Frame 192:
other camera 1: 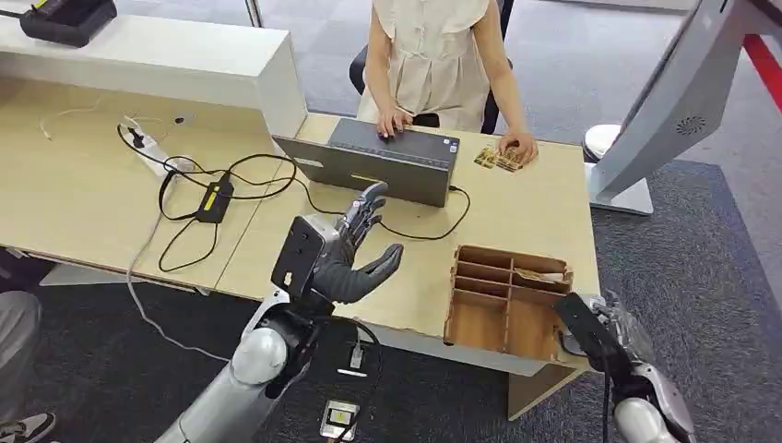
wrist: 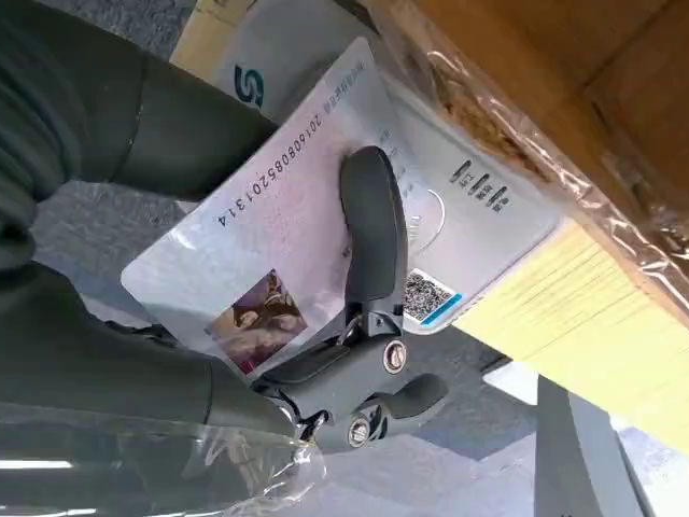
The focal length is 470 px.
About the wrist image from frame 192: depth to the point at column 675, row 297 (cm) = 6.3
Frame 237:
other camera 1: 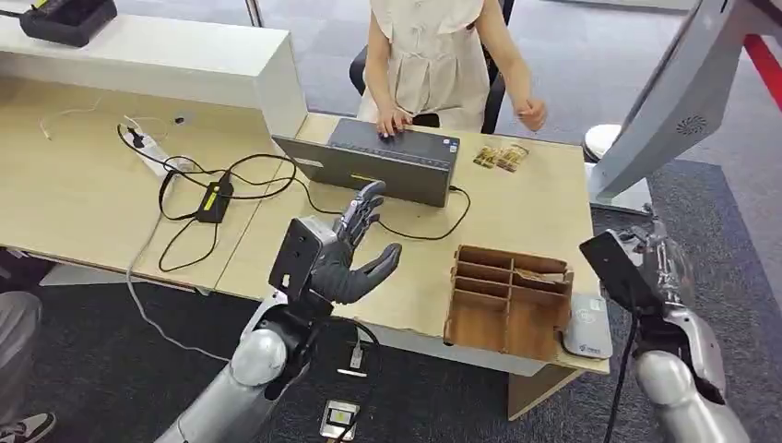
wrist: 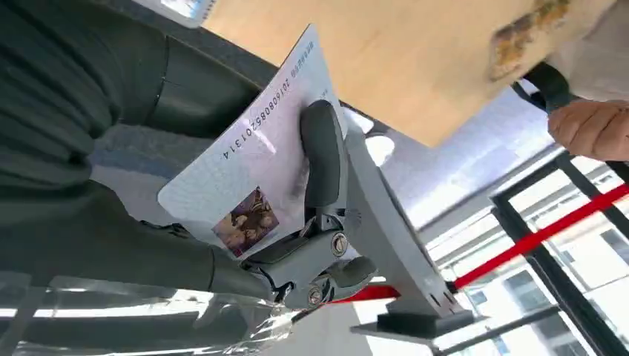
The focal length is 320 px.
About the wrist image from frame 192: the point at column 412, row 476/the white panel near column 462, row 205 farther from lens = point at column 412, row 476
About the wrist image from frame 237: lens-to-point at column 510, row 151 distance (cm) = 262.7
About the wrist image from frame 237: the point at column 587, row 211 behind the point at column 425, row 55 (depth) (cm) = 72.2
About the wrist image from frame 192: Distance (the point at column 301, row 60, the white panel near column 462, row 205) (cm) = 6.8
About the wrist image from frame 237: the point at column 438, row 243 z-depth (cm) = 365.3
